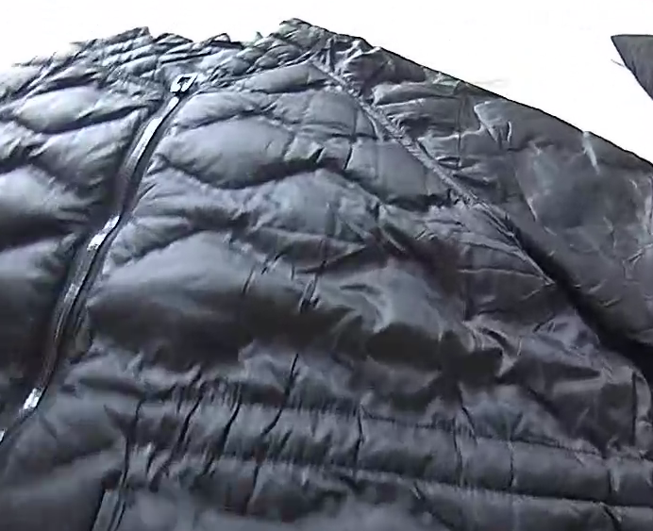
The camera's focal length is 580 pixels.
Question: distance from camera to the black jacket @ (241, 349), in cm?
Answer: About 22.3 centimeters

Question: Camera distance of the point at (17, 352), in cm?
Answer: About 21.4 centimeters

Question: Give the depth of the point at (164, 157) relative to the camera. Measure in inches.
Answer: About 12.4 inches

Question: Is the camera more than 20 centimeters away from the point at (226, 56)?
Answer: Yes

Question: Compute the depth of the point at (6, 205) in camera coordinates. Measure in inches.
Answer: About 10.8 inches

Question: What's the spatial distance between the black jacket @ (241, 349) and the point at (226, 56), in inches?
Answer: About 11.6 inches

